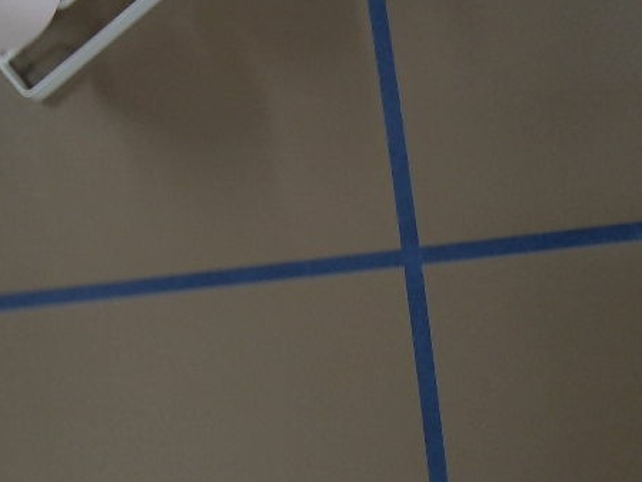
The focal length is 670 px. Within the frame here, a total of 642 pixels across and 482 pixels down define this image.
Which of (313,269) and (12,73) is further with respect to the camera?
(12,73)

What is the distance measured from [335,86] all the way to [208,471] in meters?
0.23

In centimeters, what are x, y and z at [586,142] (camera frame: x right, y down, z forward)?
(14.3, -5.3, 35.9)

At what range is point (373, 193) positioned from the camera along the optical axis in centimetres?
37.6

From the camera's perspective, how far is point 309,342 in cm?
38.0

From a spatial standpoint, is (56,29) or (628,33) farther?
(56,29)

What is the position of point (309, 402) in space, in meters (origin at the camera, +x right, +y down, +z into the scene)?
(-0.007, 0.091, 0.379)

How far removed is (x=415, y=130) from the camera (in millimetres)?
373

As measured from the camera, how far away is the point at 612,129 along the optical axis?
35.7 centimetres

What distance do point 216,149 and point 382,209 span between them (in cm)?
10.4

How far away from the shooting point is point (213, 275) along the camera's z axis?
1.275 ft

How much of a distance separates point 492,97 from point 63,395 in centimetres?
30.5

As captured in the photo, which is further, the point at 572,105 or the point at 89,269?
the point at 89,269

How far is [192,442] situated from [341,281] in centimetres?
12.8

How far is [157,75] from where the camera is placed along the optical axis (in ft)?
1.30

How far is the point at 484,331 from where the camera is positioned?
36.6cm

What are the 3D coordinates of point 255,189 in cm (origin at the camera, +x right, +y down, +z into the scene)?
(-3.8, -3.0, 38.6)

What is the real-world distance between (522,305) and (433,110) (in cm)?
11.7

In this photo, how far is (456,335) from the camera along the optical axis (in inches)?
14.47

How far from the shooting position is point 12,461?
40.5 centimetres

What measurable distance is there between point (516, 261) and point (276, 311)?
13.6 cm
